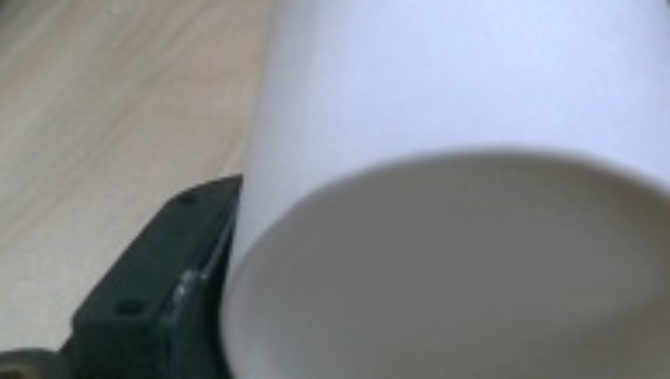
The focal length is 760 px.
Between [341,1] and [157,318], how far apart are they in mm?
38

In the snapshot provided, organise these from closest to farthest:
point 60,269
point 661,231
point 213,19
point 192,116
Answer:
point 661,231
point 60,269
point 192,116
point 213,19

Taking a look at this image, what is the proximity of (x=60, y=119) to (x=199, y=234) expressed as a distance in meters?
0.13

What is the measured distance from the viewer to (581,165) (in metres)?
0.06

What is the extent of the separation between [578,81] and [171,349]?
44 millimetres

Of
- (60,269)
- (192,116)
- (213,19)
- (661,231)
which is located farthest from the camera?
(213,19)

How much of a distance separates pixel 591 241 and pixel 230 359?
38 mm

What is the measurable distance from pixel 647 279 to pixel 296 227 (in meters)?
0.03

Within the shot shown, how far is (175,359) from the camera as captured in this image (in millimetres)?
71

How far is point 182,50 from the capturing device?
0.709 feet

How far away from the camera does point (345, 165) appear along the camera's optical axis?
0.07 meters

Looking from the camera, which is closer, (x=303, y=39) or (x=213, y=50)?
(x=303, y=39)

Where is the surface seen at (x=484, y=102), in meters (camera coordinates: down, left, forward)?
(-0.008, -0.013, 0.065)

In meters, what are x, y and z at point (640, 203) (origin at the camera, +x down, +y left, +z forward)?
(0.001, -0.027, 0.065)

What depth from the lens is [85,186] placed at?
187mm

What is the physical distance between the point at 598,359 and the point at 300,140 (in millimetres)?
39

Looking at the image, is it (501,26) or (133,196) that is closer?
(501,26)

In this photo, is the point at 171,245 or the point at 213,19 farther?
the point at 213,19

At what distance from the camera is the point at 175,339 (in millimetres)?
70

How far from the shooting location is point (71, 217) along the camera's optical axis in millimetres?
181

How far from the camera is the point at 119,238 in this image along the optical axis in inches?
7.13

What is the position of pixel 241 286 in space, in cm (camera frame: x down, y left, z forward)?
(0.9, 0.9, 7.4)

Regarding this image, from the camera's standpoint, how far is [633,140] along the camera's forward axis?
0.07 meters
